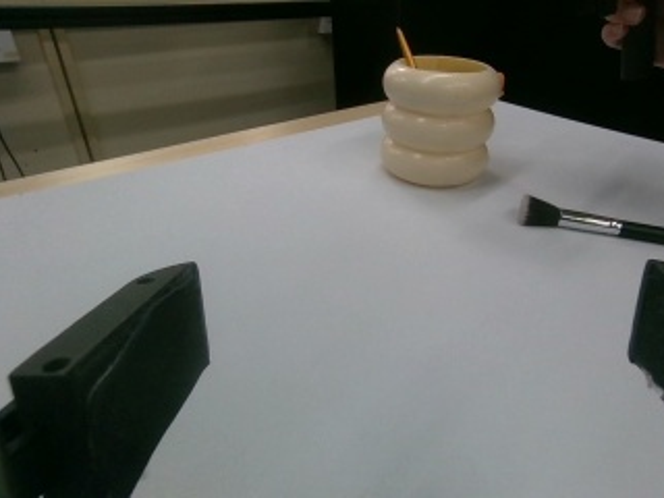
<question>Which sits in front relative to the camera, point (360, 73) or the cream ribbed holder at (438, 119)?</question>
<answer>Looks like the cream ribbed holder at (438, 119).</answer>
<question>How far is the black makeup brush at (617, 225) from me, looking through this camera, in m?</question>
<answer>The camera is 0.326 metres from the black makeup brush at (617, 225).</answer>
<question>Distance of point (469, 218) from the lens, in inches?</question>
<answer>Roughly 13.9 inches.</answer>
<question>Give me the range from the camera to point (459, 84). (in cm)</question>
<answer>The camera is 34.9 centimetres from point (459, 84).</answer>
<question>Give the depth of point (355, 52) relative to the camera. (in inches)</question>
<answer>It's roughly 57.6 inches from the lens.</answer>
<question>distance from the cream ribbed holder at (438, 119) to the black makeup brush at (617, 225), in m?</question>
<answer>Roughly 0.163 metres in a straight line.</answer>
